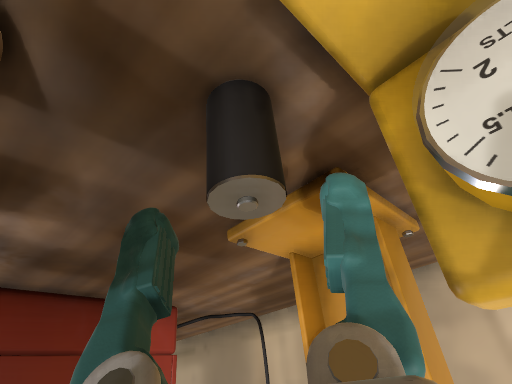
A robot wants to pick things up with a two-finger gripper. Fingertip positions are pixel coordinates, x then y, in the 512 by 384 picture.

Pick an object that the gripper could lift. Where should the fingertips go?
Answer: [[182, 155], [302, 145]]

